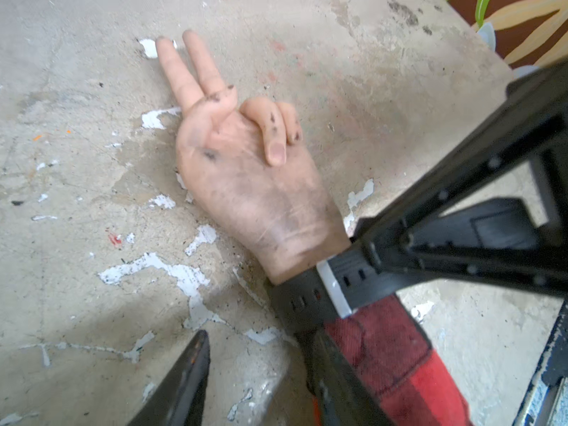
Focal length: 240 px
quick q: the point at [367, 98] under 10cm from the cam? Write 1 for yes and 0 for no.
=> 0
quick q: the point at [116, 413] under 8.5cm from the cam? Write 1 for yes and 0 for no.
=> 0
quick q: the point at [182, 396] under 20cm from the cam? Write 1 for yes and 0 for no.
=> 1
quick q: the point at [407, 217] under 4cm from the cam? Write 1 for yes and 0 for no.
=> 0
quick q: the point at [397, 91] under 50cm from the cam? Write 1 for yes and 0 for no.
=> 1
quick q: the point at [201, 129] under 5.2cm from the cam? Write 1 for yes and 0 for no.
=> 0
